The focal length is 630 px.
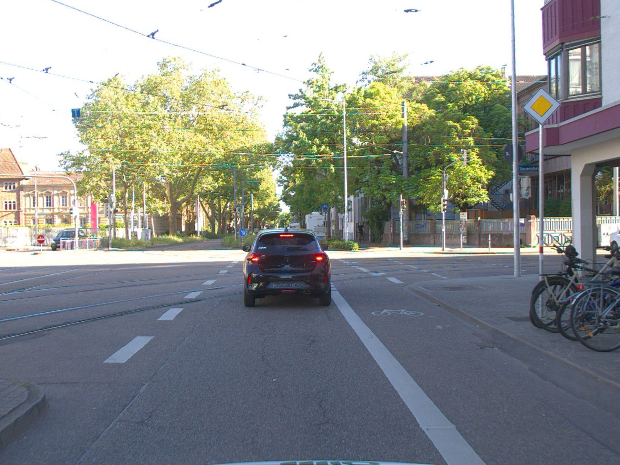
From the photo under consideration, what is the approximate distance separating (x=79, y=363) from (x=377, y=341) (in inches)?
147

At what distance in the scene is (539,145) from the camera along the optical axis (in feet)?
56.5

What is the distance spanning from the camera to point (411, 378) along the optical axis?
6.36 m

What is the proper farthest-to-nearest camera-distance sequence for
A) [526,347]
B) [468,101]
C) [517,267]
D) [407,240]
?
[468,101] → [407,240] → [517,267] → [526,347]

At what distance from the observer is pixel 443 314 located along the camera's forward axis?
10934mm

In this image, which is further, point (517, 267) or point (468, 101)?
point (468, 101)

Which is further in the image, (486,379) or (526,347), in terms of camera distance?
(526,347)

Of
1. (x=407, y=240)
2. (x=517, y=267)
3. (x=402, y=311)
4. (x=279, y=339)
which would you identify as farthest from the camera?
(x=407, y=240)

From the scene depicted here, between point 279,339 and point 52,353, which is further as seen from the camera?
point 279,339

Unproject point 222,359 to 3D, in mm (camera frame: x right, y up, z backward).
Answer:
(-1033, -1429, -7350)

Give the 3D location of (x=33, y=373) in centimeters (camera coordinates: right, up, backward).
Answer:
(-294, -143, -658)

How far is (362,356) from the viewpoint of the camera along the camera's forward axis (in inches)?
298

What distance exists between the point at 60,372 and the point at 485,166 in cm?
4330

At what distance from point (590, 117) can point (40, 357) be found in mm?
12892

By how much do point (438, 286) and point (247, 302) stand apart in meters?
5.34

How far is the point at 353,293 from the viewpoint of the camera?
14.1 m

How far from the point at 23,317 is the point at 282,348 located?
18.6 feet

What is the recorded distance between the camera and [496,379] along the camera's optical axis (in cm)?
639

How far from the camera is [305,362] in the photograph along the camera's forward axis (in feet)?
23.6

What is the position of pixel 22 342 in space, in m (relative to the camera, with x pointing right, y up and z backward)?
(-3.96, -1.44, -8.53)

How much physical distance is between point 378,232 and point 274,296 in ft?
138

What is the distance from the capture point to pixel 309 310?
37.5 ft

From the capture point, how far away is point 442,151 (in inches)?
1741
